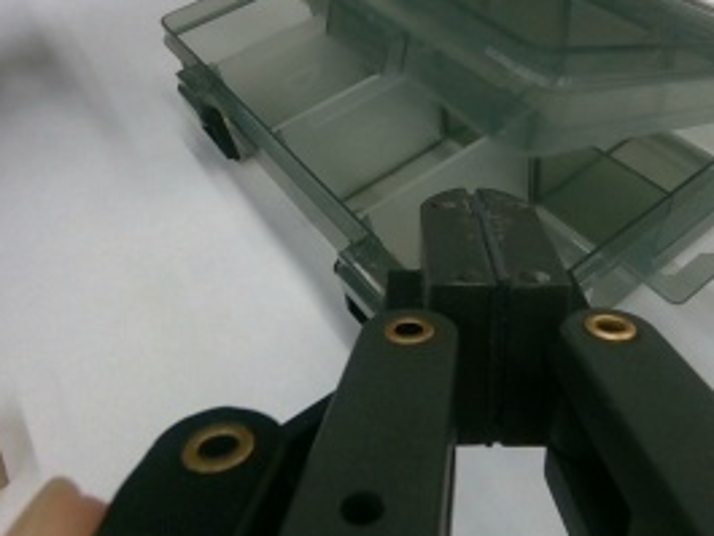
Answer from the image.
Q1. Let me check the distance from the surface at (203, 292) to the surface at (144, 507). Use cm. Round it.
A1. 15

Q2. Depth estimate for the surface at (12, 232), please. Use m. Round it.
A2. 0.24

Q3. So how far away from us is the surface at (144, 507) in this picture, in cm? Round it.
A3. 6

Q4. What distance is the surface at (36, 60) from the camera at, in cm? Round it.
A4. 32

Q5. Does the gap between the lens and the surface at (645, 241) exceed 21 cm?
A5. no

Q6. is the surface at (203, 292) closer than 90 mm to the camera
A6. no

